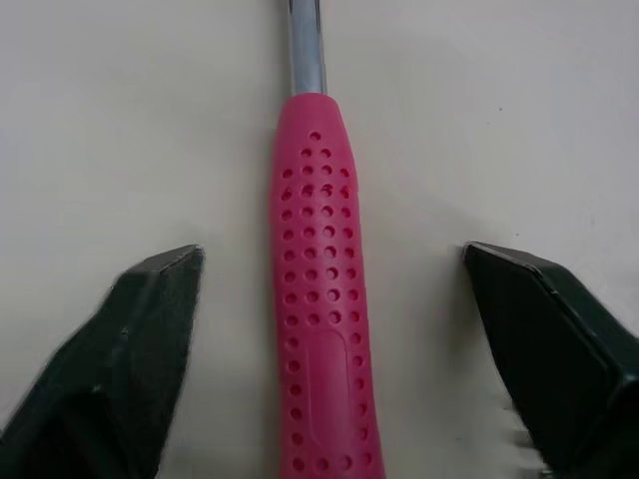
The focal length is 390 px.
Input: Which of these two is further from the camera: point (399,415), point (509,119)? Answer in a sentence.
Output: Comparing point (509,119) and point (399,415), the more distant object is point (509,119).
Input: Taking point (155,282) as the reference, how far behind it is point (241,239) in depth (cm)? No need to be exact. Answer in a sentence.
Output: The distance from the camera to point (241,239) minus the distance to point (155,282) comes out to 3 centimeters.
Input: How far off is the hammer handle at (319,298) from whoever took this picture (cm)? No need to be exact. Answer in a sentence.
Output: Relative to the camera, the hammer handle at (319,298) sits at a depth of 8 centimeters.
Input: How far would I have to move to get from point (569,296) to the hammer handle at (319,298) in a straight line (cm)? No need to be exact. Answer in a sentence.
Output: The Euclidean distance from point (569,296) to the hammer handle at (319,298) measures 5 centimeters.
